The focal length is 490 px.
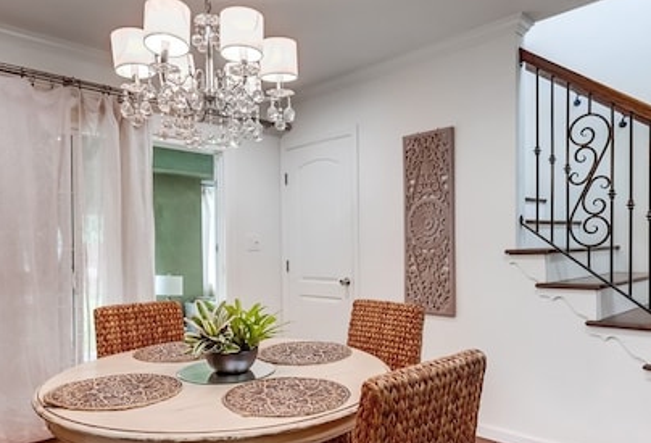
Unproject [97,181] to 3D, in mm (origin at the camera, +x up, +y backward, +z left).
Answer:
(250, -3170, 1467)

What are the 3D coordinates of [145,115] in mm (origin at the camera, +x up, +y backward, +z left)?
(407, -1933, 698)

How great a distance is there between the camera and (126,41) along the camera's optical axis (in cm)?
191

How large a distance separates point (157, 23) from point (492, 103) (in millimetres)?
2027

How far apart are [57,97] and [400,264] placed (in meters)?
2.45

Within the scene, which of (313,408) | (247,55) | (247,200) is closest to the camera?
(313,408)

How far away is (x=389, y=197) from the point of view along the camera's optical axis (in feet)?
11.5

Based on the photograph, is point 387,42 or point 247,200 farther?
point 247,200

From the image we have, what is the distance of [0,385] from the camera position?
272 cm

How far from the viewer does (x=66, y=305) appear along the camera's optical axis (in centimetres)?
298

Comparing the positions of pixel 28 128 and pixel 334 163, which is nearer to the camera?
pixel 28 128

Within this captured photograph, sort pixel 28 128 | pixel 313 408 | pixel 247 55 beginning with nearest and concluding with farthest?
pixel 313 408 < pixel 247 55 < pixel 28 128

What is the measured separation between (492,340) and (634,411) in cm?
80

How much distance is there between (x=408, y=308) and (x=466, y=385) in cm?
108

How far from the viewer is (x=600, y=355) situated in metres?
2.49

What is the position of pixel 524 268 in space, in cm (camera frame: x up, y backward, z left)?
(-28, -280, -115)

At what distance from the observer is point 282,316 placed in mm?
4265

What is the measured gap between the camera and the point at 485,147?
2996 mm

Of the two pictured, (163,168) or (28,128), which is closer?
(28,128)

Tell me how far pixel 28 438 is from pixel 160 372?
175cm

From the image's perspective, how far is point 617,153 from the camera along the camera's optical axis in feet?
10.6

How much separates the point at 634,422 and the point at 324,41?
275 cm

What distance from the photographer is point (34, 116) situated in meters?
2.96
